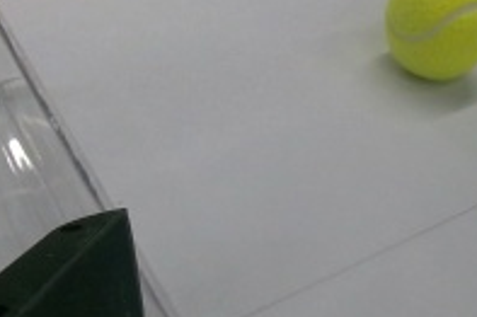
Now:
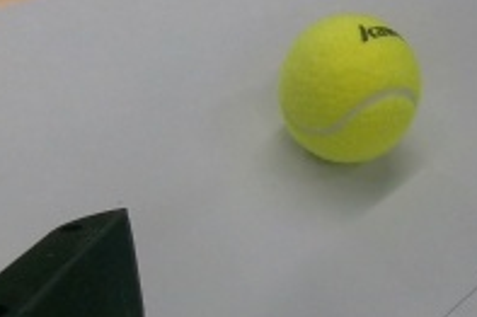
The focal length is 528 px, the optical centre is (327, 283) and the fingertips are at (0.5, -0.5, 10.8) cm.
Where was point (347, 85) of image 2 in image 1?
out of view
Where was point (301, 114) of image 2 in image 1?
[404, 23]
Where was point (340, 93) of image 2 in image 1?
[439, 1]
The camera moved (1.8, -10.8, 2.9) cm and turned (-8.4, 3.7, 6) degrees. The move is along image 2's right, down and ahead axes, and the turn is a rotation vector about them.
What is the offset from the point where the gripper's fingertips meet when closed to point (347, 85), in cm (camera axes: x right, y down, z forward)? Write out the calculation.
Match in image 1: out of view, so can't triangulate
Depth by eye ≈ 21.7 cm
Right of the camera = (x − centre x) × depth / focal length = (347 − 327) × 21.7 / 528 = 0.8 cm
Down from the camera = (y − centre y) × depth / focal length = (85 − 283) × 21.7 / 528 = -8.1 cm
Offset = (right, down, depth) − fingertips = (0.8, -8.1, 21.7) − (0.5, -0.5, 10.8) = (0.3, -7.6, 10.9) cm
Between the fingers? no
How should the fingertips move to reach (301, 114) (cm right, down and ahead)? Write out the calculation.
Match in image 1: (404, 23)
Lens distortion: small
Without the rotation = (404, 23) rotated by (8.4, -3.7, -6) degrees = (341, -85)
Parallax in y = -85 − 114 = -199 px
Pixels from centre = -85 − 283 = -368 px
Depth = (focal length × move down − pixels from centre × move ahead) / parallax = (528 × (-10.8) − (-368) × 2.9) / (-199) = (-5702.4 − (-1067.2)) / (-199) = -4635.2 / (-199) = 23.3 cm
Right of the camera = (x − centre x) × depth / focal length = (301 − 327) × 23.3 / 528 = -1.1 cm
Down from the camera = (y − centre y) × depth / focal length = (114 − 283) × 23.3 / 528 = -7.5 cm
Offset = (right, down, depth) − fingertips = (-1.1, -7.5, 23.3) − (0.5, -0.5, 10.8) = (-1.6, -7.0, 12.5) cm
Between the fingers? no
